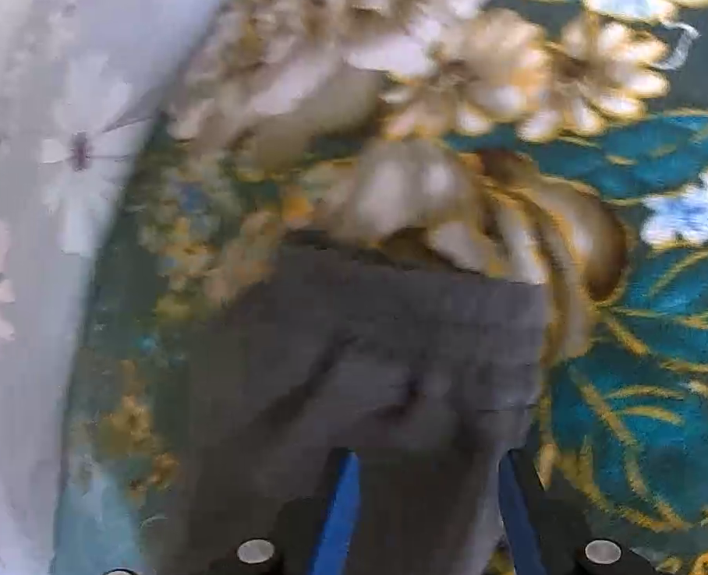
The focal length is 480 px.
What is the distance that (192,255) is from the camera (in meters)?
0.34

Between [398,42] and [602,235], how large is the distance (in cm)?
16.7

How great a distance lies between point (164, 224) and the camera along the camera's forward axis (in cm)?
36.8

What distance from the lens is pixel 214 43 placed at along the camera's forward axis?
0.36 m

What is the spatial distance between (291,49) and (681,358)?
0.31 metres

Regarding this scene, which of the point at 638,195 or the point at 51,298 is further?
the point at 51,298

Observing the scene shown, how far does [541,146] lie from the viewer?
21.2 cm

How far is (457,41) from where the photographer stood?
0.24 metres

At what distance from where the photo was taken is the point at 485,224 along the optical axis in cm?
22.4

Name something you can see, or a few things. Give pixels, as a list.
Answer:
- elastic waistband [407,309]

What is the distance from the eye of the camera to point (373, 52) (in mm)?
274

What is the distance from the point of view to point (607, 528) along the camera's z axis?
17.3cm

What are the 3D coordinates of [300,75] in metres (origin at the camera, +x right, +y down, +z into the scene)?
(-0.039, -0.143, 0.304)

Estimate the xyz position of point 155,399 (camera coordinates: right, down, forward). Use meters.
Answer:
(-0.163, 0.086, 0.360)

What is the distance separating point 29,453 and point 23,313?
0.18 metres

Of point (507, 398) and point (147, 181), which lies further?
point (147, 181)

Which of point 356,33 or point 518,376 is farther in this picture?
point 356,33

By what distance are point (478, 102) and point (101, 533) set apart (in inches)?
20.80
